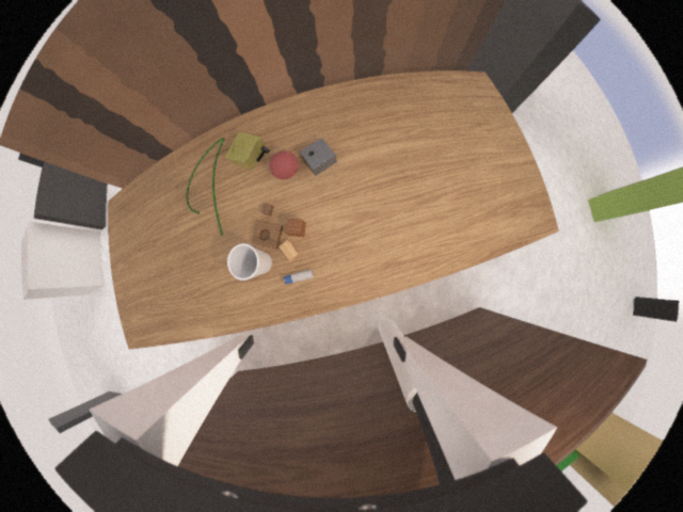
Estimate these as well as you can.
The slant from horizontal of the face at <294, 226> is 0°.
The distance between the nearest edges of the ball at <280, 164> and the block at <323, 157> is 13 mm.
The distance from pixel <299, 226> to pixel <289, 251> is 63 mm.
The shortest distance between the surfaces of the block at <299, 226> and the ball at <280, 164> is 95 mm.
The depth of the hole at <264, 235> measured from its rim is 13 mm.
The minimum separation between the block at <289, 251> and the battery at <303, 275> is 28 mm.
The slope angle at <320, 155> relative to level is 1°.
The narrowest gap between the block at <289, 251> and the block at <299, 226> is 10 mm.
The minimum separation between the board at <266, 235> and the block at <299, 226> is 20 mm.
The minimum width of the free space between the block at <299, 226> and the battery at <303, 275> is 73 mm.
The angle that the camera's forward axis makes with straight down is 4°.
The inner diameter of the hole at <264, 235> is 27 mm.
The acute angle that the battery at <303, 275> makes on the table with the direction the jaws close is 14°.
